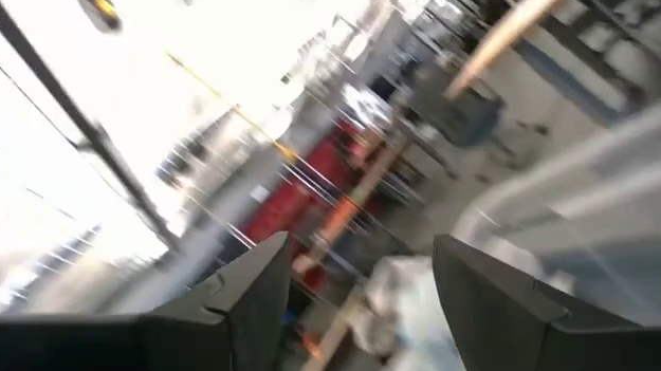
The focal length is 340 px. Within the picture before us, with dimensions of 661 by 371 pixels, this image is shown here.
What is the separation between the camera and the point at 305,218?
4354 mm

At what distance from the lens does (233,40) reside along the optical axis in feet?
12.08

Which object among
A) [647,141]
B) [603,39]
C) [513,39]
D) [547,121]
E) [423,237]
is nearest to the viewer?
[647,141]

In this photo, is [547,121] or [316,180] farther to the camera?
[316,180]

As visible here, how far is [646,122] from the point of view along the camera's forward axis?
20.4 cm

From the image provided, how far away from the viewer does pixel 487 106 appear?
9.504 ft

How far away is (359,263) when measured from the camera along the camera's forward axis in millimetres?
2500

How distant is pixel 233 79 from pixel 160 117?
905 millimetres

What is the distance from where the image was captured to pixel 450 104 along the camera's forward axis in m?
2.93

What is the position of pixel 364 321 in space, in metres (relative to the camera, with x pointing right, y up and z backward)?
(0.062, -0.251, -0.626)

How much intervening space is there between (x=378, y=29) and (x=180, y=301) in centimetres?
453.2

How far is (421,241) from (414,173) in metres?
1.19

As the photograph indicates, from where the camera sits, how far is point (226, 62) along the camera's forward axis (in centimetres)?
377.7

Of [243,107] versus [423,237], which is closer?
[423,237]

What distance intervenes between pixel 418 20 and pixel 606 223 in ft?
13.46

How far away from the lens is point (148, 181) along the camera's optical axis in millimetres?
3991

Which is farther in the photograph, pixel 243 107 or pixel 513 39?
pixel 243 107

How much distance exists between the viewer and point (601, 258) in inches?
10.68

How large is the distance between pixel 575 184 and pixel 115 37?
363.6 centimetres

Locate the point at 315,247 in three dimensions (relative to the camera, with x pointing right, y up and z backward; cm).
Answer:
(-14.5, -61.4, -336.5)

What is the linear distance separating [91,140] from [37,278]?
1903 millimetres

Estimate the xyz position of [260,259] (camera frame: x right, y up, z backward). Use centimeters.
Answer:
(-1.7, -1.8, -8.1)

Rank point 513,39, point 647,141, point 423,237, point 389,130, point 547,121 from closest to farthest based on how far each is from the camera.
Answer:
point 647,141
point 513,39
point 547,121
point 423,237
point 389,130
